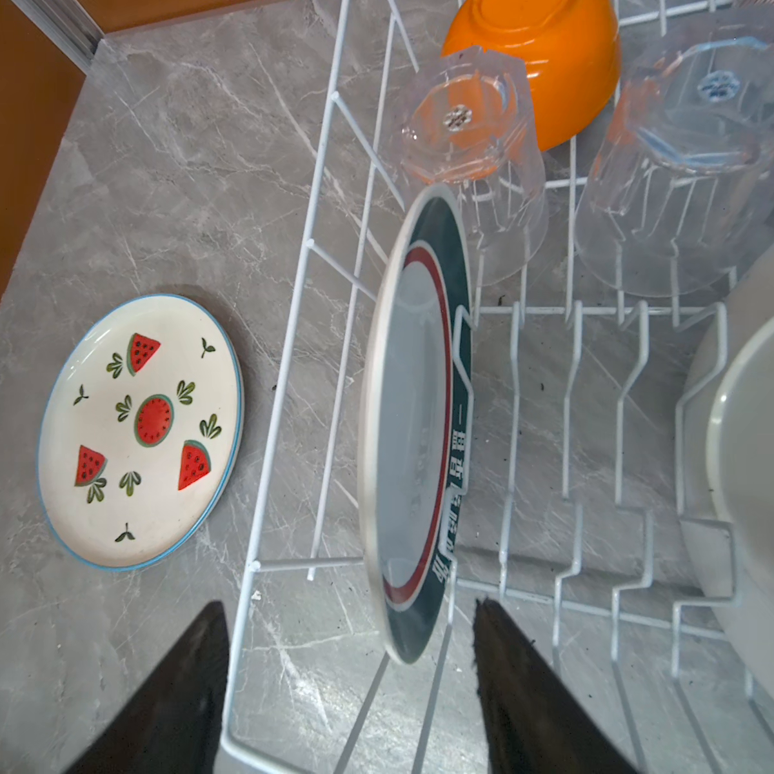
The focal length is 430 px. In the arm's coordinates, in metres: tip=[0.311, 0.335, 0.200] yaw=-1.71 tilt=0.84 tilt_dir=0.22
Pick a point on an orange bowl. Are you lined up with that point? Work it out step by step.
Orange bowl: at (556, 33)
Spot straight below the gripper: (401, 590)
Offset right in the picture ≈ 0.084 m
Offset up in the picture ≈ 0.257 m
Picture right, in the arm's axes = (cos(yaw), sin(yaw)) = (cos(-1.71), sin(-1.71)) = (-0.139, -0.990)
Picture up, in the arm's axes = (-sin(yaw), cos(yaw)) = (0.990, -0.139)
Move = offset right × picture right + offset up × picture up = 0.084 × (-0.139, -0.990) + 0.257 × (0.990, -0.139) = (0.243, -0.119) m
Goal = tip + move = (0.311, 0.335) + (0.243, -0.119) = (0.554, 0.216) m
Distance to move = √(0.243² + (-0.119)²) = 0.271 m
Lined up (within 0.02 m)? 0.271 ≥ 0.02, so no
